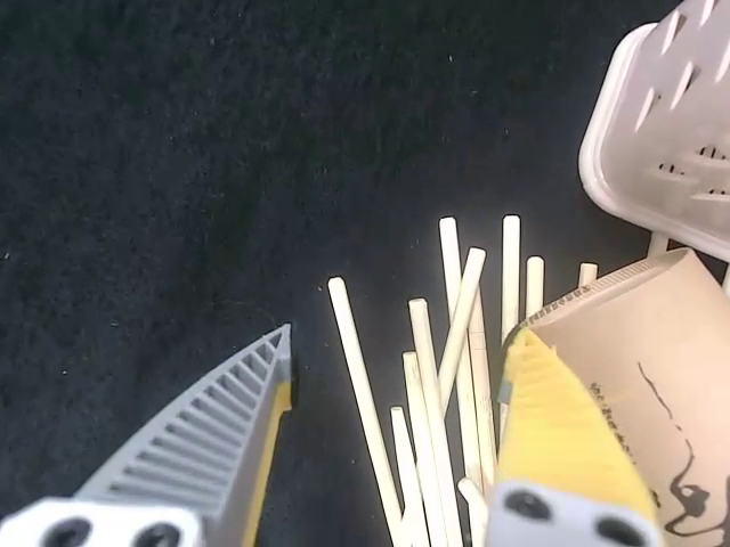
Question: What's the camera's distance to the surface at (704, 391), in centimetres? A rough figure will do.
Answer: Estimated at 12 centimetres.

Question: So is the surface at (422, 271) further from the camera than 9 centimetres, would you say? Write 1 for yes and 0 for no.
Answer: 1

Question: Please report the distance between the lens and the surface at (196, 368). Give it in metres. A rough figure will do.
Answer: 0.18 metres or so.

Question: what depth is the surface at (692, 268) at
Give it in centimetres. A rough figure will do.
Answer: The camera is 13 centimetres from the surface at (692, 268).

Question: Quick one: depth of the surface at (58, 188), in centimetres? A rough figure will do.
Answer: Its depth is about 19 centimetres.

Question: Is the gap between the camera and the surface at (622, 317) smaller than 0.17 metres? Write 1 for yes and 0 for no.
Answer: 1

